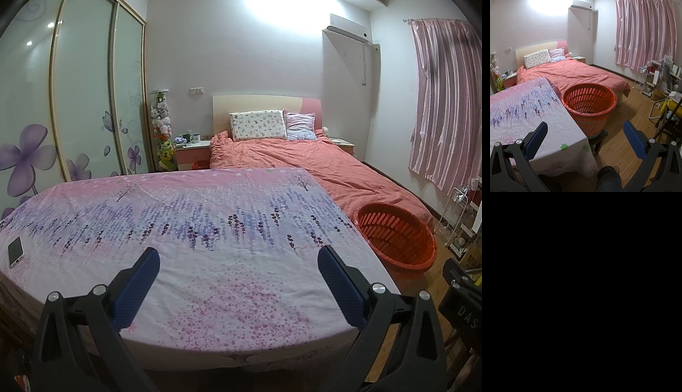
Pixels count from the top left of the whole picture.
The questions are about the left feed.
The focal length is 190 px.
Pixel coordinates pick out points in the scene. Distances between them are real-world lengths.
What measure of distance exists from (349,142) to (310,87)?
0.945 meters

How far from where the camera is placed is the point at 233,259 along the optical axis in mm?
305

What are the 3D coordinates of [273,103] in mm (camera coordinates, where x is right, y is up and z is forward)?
(409, 1160, 2193)

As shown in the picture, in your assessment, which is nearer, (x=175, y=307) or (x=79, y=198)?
(x=175, y=307)

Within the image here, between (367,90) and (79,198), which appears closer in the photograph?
(79,198)

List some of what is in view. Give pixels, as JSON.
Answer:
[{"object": "phone", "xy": [15, 251]}]

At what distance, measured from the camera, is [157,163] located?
2.338 metres

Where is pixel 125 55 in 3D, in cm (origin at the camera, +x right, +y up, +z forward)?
(-115.0, 141.0, 126.6)

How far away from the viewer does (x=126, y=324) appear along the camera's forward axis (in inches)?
2.40

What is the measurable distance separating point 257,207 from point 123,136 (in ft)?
5.559

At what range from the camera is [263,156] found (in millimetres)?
1669

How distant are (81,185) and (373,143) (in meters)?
3.539

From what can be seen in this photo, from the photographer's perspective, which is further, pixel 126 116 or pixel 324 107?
pixel 324 107

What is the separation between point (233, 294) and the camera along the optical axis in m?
0.245

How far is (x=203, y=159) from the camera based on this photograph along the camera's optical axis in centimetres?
214.9

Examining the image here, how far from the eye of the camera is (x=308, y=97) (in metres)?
2.255

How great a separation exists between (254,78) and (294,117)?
28.26 inches

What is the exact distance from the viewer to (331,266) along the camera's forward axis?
0.093 meters
